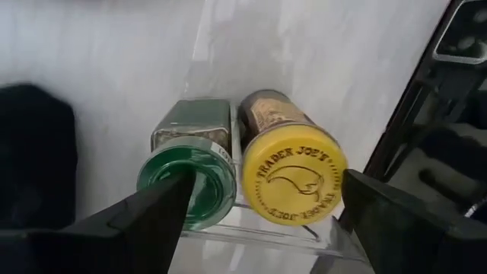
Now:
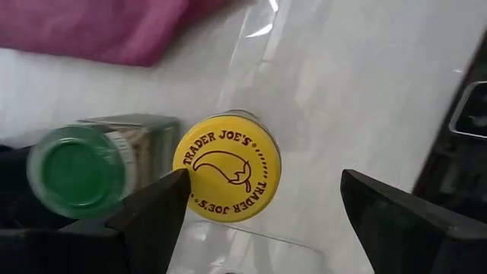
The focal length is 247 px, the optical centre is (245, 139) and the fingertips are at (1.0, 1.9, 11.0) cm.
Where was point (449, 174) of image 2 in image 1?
[427, 103]
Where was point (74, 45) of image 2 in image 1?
out of view
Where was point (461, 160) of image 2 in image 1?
[439, 87]
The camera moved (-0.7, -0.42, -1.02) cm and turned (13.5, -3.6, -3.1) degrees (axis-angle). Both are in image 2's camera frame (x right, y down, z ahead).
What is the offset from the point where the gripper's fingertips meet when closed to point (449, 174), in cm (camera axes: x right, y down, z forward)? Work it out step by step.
Match in image 1: (427, 103)
Lens distortion: small
Without the rotation = (427, 103) rotated by (-13.5, 3.6, 3.1) degrees = (452, 172)
Shift in x = 452 - 449 = 3 px, too small to triangulate
Depth ≈ 20.4 cm
Right of the camera ≈ 17.1 cm
Down from the camera ≈ 3.0 cm
Offset = (right, down, depth) - fingertips = (17.1, 3.0, 20.4) - (1.0, 1.9, 11.0) = (16.1, 1.1, 9.4) cm
Would closing now pinch that exact spot? no
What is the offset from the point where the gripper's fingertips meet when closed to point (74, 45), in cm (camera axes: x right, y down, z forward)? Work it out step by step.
Match in image 1: out of view, so can't triangulate
Depth ≈ 17.5 cm
Right of the camera ≈ -12.3 cm
Down from the camera ≈ -6.7 cm
Offset = (right, down, depth) - fingertips = (-12.3, -6.7, 17.5) - (1.0, 1.9, 11.0) = (-13.3, -8.6, 6.5) cm
Would closing now pinch that exact spot? no
